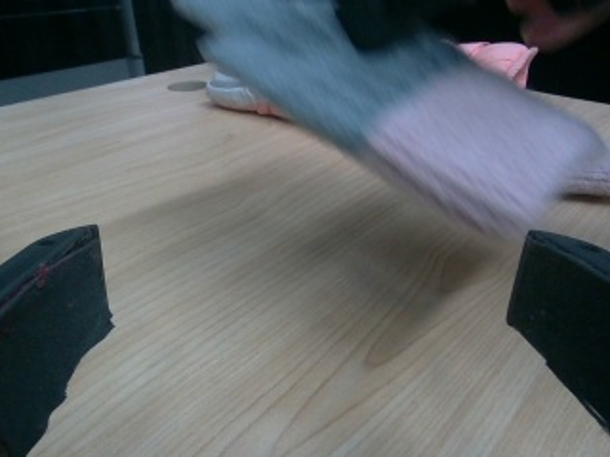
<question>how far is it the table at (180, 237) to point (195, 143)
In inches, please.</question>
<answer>5 inches</answer>
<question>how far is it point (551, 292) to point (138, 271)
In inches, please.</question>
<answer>7 inches</answer>
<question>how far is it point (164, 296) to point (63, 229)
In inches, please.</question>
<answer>4 inches</answer>
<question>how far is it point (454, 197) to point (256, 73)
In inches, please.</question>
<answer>3 inches</answer>
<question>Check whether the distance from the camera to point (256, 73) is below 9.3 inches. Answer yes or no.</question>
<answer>yes</answer>
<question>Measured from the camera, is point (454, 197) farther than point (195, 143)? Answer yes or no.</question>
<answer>no</answer>
